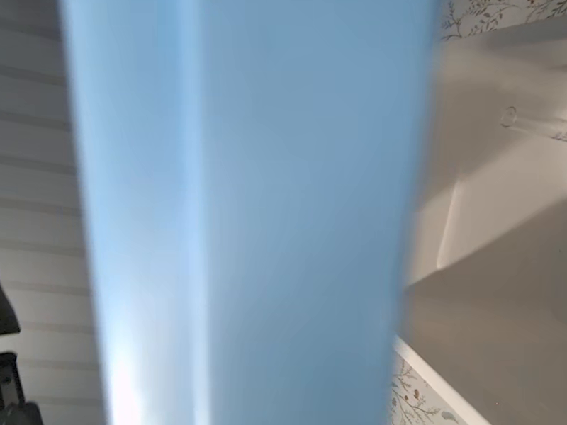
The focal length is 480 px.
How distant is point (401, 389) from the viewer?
0.698 meters

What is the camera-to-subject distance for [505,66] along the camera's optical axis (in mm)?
368

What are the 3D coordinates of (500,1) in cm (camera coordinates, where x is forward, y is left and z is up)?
(60.0, -25.7, 23.8)

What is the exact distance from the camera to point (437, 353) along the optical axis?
0.391m

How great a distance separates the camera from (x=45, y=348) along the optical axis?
698mm

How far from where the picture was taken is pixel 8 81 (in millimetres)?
624

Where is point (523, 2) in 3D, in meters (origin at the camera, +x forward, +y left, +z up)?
(0.565, -0.268, 0.223)

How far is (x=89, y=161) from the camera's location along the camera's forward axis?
0.054 m

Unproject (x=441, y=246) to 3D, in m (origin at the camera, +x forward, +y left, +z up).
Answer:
(0.444, -0.140, -0.028)

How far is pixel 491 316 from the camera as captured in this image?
1.511ft

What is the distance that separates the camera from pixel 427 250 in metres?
0.442

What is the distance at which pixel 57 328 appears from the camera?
27.49 inches
